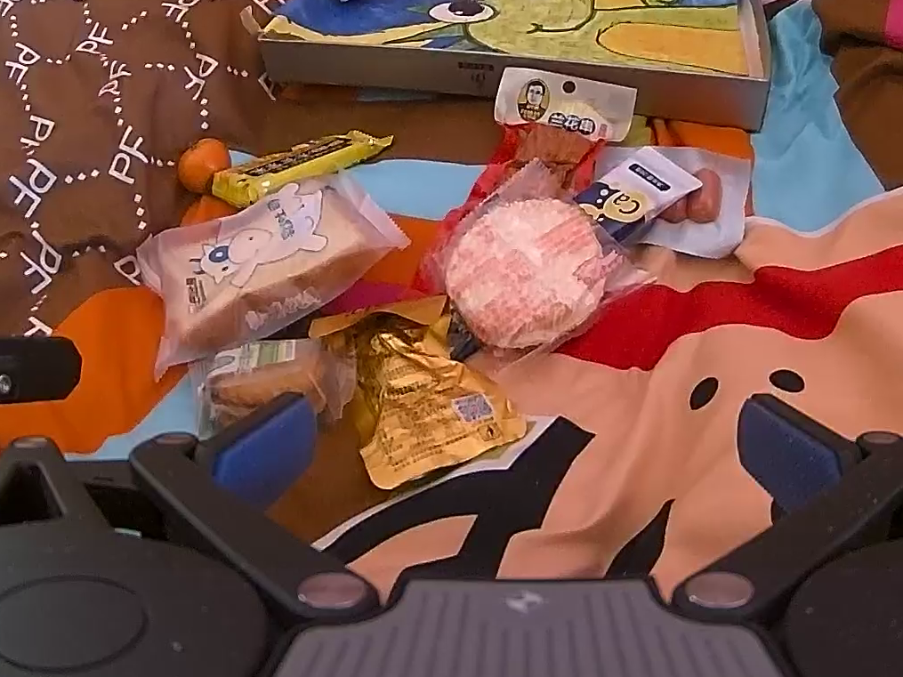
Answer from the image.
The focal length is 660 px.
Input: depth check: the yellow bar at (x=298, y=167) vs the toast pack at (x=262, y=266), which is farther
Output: the yellow bar
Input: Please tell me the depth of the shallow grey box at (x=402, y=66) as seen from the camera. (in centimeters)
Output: 40.1 centimeters
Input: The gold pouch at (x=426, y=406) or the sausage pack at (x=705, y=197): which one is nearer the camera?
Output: the gold pouch
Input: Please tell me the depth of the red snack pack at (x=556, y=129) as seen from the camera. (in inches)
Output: 14.4 inches
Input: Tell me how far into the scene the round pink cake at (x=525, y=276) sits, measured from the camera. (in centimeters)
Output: 28.2 centimeters
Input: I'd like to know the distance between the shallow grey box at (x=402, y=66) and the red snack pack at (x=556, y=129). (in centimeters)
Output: 11.2 centimeters
